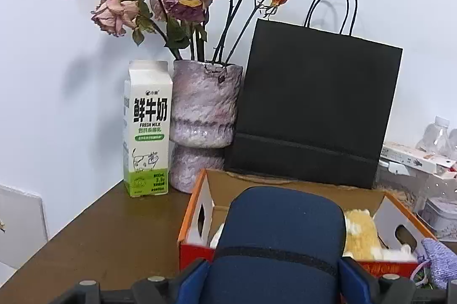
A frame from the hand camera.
Moving the black paper bag at (317,95) over to the cardboard box at (216,187) requires a horizontal shift in the frame to the left.
The milk carton at (148,89) sits, compared with the black paper bag at (317,95), to the left in the photo.
In this shot, the vertical image direction of the cardboard box at (216,187) with respect to the milk carton at (148,89) is down.
As the camera sees it, getting the mottled lilac vase at (204,89) to the cardboard box at (216,187) takes a move of 1.9cm to the right, 16.1cm down and 2.1cm forward.
Looking at the image, the cardboard box at (216,187) is positioned relative to the black paper bag at (317,95) in this vertical direction: down.
